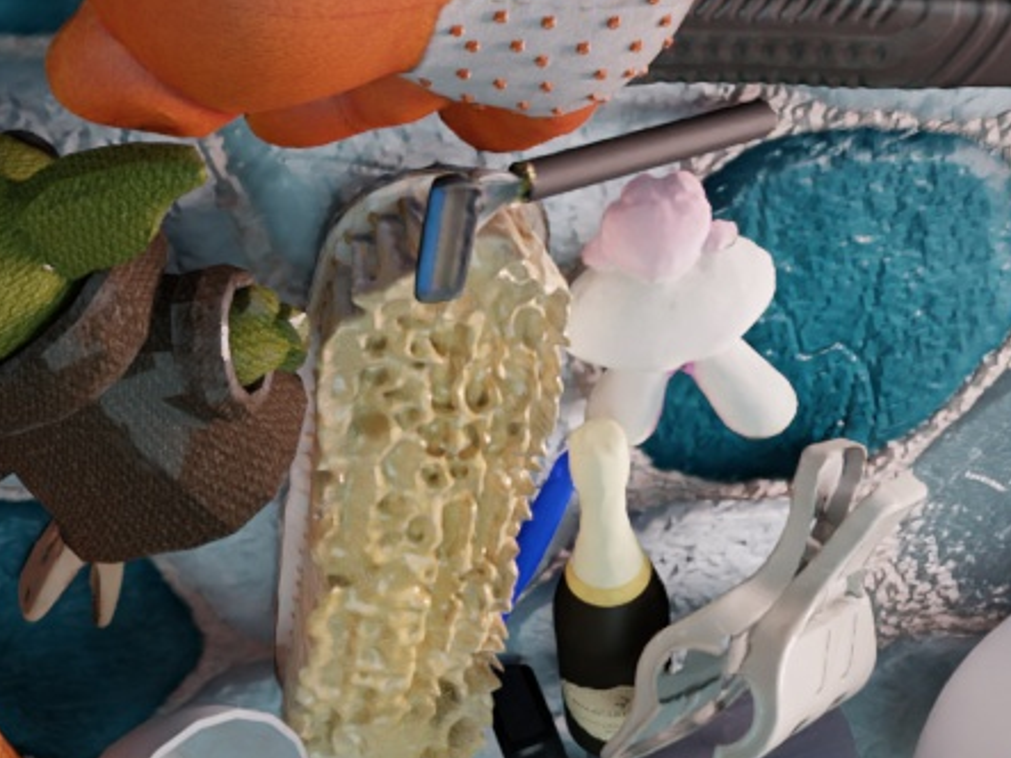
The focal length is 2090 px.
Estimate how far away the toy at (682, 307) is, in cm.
70.5
